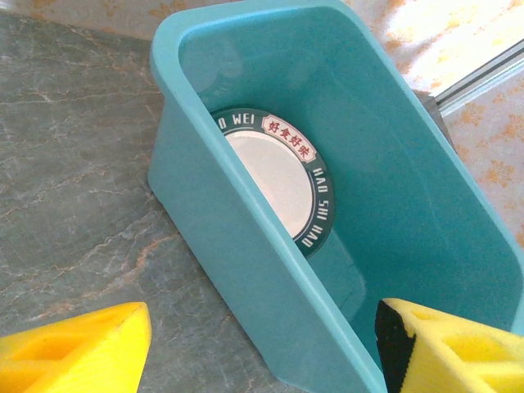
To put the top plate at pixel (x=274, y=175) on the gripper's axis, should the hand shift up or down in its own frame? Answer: down
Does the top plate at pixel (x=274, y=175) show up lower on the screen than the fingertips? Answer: nope
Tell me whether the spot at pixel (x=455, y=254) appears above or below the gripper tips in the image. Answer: above
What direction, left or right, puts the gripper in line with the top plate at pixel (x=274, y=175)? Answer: right
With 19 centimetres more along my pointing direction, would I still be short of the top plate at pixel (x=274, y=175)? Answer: yep
